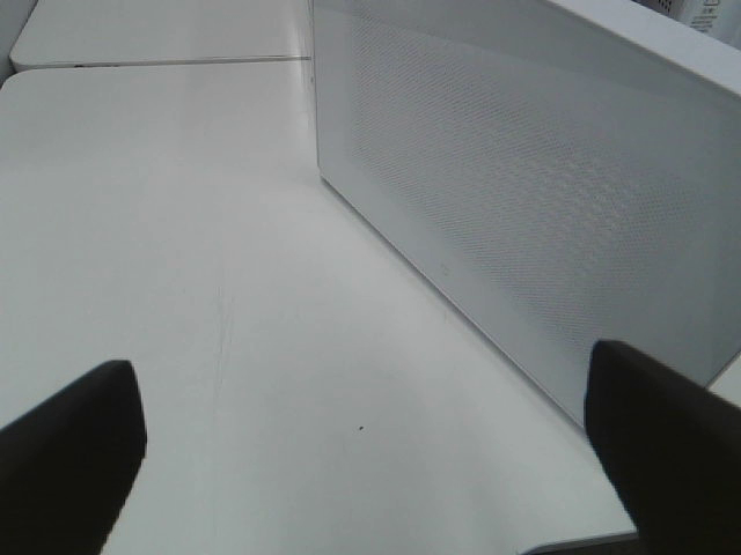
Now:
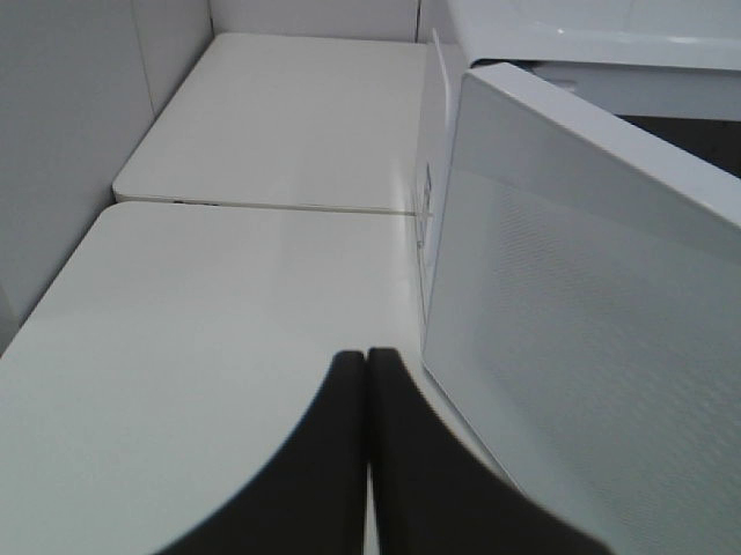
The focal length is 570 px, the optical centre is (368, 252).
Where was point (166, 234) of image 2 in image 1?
[72, 95]
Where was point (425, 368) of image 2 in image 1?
[324, 179]
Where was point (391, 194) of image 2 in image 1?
[287, 43]
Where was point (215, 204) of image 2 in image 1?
[116, 64]
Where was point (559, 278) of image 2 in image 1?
[399, 58]
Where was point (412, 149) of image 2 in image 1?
[304, 0]
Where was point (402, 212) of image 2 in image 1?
[298, 57]
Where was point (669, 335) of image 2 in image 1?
[467, 81]
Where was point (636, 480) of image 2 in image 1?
[464, 206]
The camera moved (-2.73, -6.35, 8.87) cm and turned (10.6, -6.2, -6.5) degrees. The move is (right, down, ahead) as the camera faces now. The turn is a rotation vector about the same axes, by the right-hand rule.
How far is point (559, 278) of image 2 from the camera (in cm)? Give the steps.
Same point in image 1: (399, 58)
Lens distortion: small
Corrected for the turn = (399, 58) rotated by (-10.6, 6.2, 6.5) degrees = (474, 176)
Disparity in y = 176 − 278 = -102 px
Pixels from centre = 176 − 252 = -76 px
Depth = (focal length × move down − pixels from centre × move ahead) ÷ disparity = (570 × (-6.35) − (-76) × 8.87) ÷ (-102) = (-3619.5 − (-674.12)) ÷ (-102) = -2945.38 ÷ (-102) = 28.9 cm
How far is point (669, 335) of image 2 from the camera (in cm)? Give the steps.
Same point in image 1: (467, 81)
Lens distortion: small
Corrected for the turn = (467, 81) rotated by (-10.6, 6.2, 6.5) degrees = (540, 204)
Disparity in y = 204 − 335 = -131 px
Pixels from centre = 204 − 252 = -48 px
Depth = (focal length × move down − pixels from centre × move ahead) ÷ disparity = (570 × (-6.35) − (-48) × 8.87) ÷ (-131) = (-3619.5 − (-425.76)) ÷ (-131) = -3193.74 ÷ (-131) = 24.4 cm
